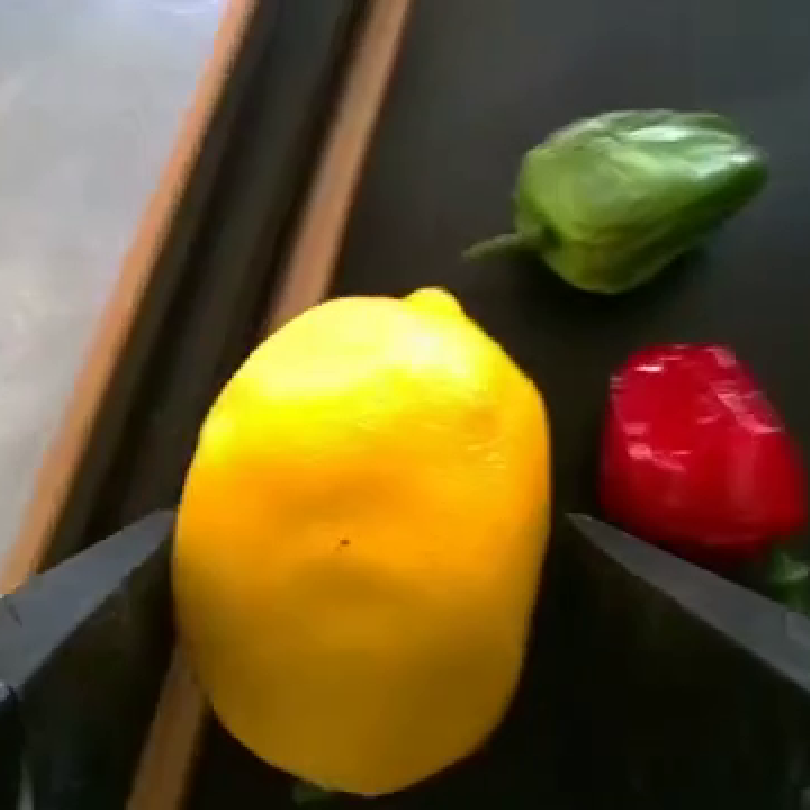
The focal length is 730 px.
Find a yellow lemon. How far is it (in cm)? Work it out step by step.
Pixel: (361, 541)
Edge pixels: (184, 499), (539, 570)
Apparent span = sqrt((539 - 184)**2 + (570 - 499)**2) = 362 px
Physical span ~ 4.7 cm
Depth = focal length * physical span / apparent span = 730 * 4.7 / 362 = 9.5 cm
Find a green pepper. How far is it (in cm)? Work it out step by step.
Pixel: (642, 176)
Edge pixels: (560, 131), (661, 269)
Apparent span = sqrt((661 - 560)**2 + (269 - 131)**2) = 171 px
Physical span ~ 3.0 cm
Depth = focal length * physical span / apparent span = 730 * 3.0 / 171 = 12.8 cm
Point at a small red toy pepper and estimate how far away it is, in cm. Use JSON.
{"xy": [700, 471], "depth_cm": 10.5}
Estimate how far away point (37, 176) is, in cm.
122.3
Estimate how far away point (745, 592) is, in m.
0.078
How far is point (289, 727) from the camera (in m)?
0.092
